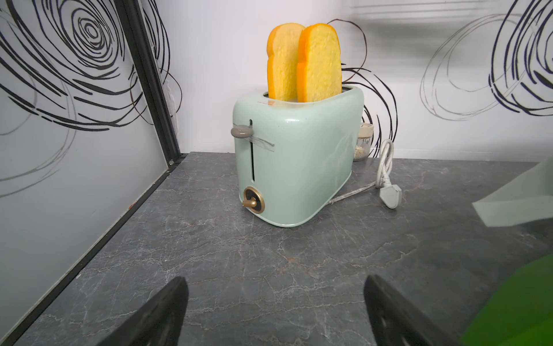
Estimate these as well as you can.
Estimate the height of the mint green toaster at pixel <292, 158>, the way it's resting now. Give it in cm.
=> 16.5
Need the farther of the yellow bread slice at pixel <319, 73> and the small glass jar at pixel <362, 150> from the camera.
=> small glass jar
